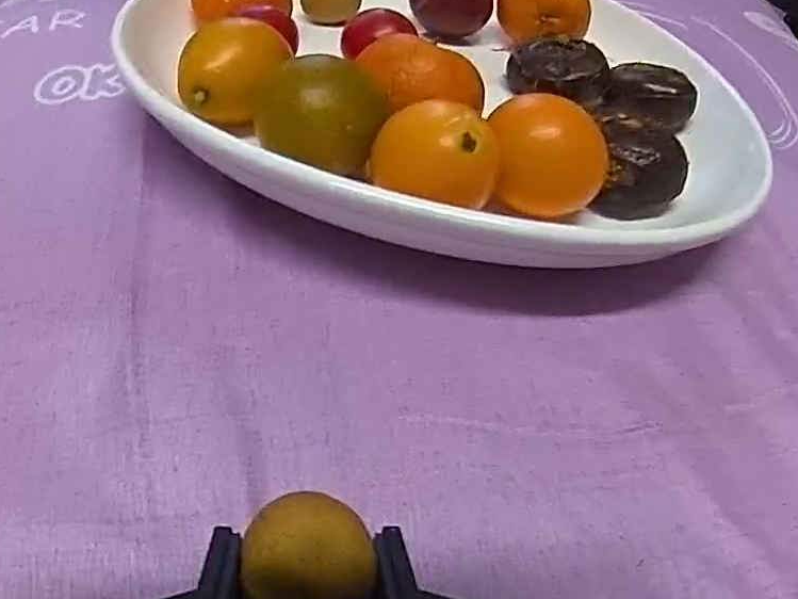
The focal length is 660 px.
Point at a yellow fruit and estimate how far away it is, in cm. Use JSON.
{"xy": [309, 569], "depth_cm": 10.4}
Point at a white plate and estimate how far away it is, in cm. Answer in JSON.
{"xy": [717, 219], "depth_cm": 15.3}
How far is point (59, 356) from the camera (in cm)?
15.5
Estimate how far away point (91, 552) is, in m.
0.13
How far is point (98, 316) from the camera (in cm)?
16.3
